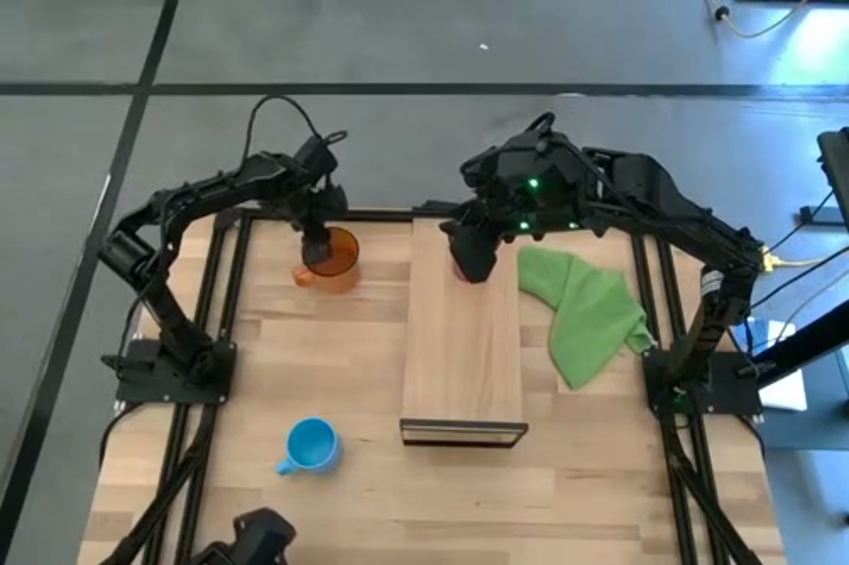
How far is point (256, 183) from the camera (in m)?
0.820
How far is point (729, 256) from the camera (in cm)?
61.0
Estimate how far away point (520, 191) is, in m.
0.632
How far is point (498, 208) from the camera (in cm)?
62.8
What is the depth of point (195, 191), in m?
0.749
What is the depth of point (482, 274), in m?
0.634
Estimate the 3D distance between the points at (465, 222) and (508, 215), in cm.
5.3
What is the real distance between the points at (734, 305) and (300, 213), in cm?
69.1
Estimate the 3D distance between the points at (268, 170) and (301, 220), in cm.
15.1
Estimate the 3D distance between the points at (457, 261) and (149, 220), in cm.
44.4
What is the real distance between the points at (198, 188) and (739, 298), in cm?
72.9
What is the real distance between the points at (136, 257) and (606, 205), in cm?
58.0
